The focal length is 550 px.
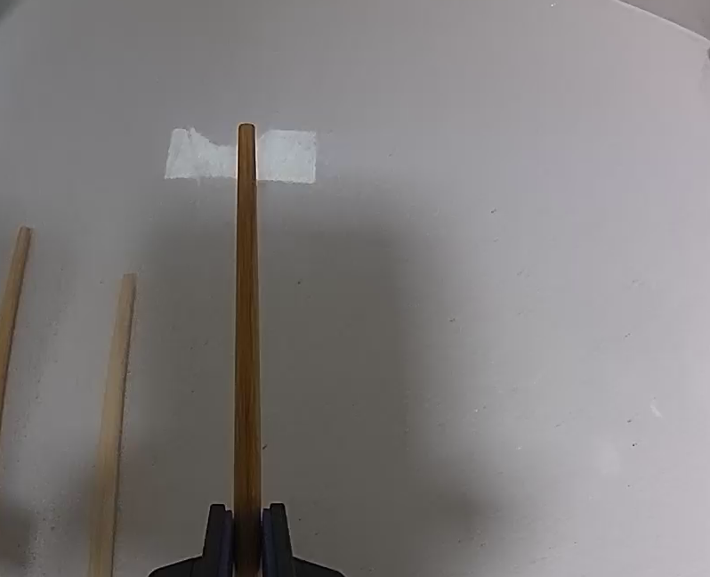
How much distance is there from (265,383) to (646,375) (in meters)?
0.152

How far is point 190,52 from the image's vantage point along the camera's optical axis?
0.796ft

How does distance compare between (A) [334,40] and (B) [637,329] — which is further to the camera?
(A) [334,40]

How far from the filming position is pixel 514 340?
0.197 metres

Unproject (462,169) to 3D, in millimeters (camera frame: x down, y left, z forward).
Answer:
(-51, -47, 229)

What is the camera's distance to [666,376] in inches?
8.00

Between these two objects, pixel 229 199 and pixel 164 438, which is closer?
pixel 164 438

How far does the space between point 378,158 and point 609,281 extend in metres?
0.109

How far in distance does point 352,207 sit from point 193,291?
0.227 ft

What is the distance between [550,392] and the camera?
7.51 inches

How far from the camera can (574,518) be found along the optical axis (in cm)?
17.2

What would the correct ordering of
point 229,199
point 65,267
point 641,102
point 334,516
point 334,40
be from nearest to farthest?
point 334,516, point 65,267, point 229,199, point 334,40, point 641,102

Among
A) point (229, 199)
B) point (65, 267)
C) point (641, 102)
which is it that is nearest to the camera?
point (65, 267)

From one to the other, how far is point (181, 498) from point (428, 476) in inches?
3.15

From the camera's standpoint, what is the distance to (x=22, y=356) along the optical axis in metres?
0.167

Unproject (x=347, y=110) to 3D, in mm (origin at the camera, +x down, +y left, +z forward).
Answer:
(-79, 1, 235)

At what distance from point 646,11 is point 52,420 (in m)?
0.453

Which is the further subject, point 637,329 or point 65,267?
point 637,329

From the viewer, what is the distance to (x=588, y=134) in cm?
25.6

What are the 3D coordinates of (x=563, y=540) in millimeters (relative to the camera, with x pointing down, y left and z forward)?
(83, -77, 168)

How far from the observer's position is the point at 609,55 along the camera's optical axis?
0.971 ft

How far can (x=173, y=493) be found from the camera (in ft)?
0.511

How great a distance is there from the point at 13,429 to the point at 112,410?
37 mm
